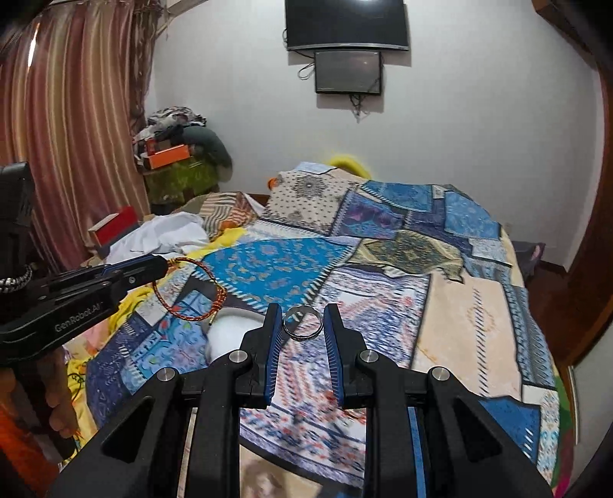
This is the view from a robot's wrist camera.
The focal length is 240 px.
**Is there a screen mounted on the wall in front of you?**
Yes, there is a screen mounted on the wall.

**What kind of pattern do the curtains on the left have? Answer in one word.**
Striped

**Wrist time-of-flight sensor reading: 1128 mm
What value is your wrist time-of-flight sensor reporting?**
1128 mm

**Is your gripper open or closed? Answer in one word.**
Open

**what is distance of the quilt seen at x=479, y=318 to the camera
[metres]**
Looks like 0.269 meters.

